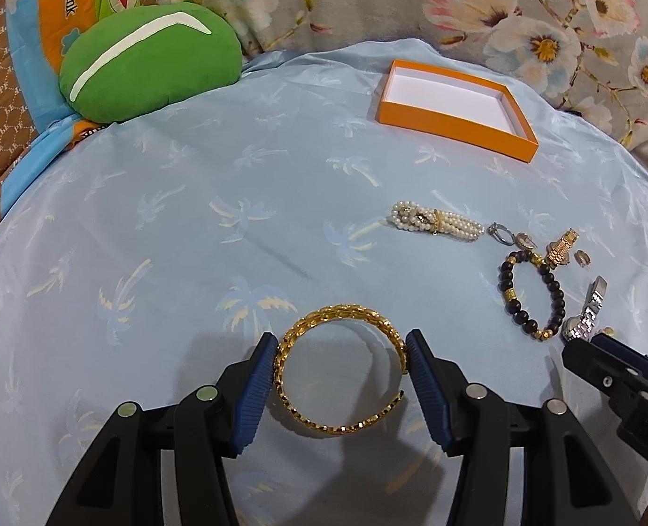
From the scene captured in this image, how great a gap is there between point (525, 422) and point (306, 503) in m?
0.087

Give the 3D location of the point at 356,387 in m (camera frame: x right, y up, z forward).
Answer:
(0.014, -0.055, 0.119)

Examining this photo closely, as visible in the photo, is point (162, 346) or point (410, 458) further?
point (162, 346)

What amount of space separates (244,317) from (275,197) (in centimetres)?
9.9

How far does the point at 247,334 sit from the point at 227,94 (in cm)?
37.6

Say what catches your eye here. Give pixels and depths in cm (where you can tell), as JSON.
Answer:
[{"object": "blue palm-print cloth", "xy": [161, 238], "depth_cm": 17.5}, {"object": "orange tray", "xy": [452, 123], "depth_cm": 28.5}, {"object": "gold bangle", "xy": [340, 370]}]

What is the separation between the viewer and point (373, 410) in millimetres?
113

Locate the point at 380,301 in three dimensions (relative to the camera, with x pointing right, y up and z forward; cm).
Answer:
(3.0, -2.0, 15.0)

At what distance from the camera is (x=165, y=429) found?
6.5 cm

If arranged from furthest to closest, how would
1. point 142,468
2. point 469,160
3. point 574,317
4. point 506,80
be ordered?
point 506,80 > point 469,160 > point 574,317 > point 142,468

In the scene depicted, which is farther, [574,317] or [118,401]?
[574,317]

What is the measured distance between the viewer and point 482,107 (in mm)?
362

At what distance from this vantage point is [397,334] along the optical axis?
0.406 ft

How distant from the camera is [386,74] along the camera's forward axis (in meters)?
0.419

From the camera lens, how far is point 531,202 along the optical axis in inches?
8.89

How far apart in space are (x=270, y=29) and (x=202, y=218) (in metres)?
0.498

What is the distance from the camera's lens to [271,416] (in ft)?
0.360

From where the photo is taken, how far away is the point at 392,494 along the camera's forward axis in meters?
0.087
